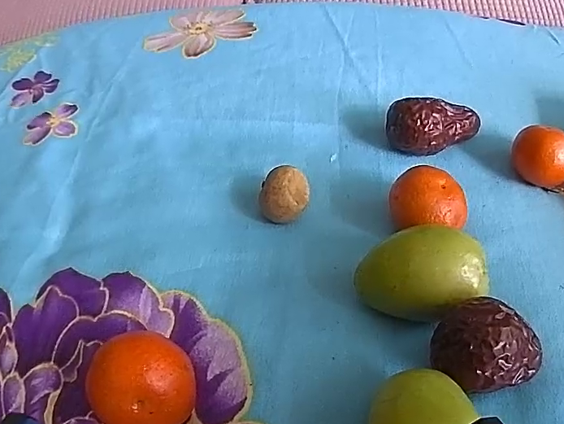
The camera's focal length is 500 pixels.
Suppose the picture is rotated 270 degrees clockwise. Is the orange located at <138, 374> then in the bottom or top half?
Bottom.
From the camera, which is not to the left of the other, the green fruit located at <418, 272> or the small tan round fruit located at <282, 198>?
The green fruit.
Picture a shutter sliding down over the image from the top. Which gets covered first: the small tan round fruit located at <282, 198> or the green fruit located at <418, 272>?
The small tan round fruit.
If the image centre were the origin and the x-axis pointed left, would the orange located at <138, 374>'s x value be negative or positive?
Positive.
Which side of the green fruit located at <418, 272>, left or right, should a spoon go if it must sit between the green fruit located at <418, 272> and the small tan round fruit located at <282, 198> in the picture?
Left.
